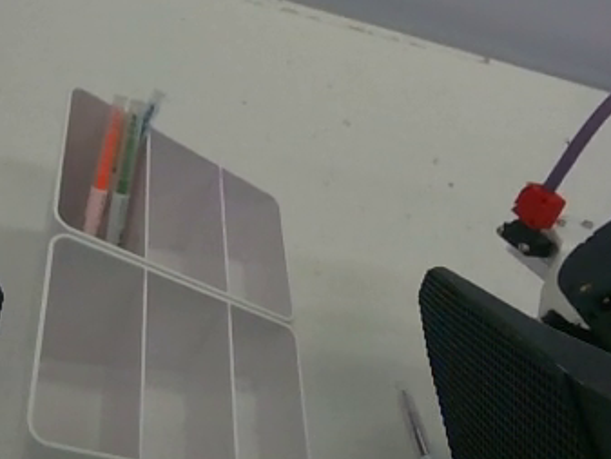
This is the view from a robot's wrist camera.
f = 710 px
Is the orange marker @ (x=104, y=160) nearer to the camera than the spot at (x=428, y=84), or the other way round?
the orange marker @ (x=104, y=160)
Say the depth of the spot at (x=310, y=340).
49.6 centimeters
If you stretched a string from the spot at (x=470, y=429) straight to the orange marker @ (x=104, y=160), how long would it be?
30.1 centimeters
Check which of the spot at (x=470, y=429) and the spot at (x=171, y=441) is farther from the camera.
the spot at (x=171, y=441)
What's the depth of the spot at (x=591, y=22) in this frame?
81.8 centimeters
